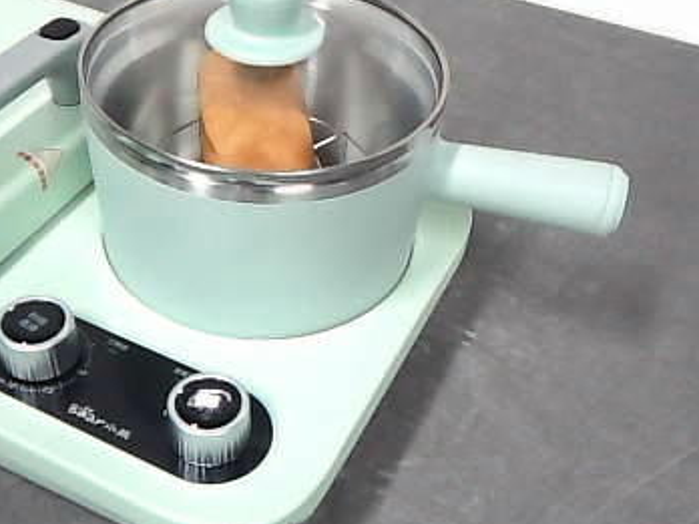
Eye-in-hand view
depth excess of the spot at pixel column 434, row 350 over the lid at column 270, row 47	0.108 meters
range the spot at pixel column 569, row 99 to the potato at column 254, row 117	0.349 meters
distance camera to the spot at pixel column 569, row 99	0.672 meters
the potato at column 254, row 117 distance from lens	0.387 meters
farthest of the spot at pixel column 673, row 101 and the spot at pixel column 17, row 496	the spot at pixel column 673, row 101
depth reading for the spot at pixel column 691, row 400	0.473 meters
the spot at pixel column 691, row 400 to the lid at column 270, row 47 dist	0.277 meters
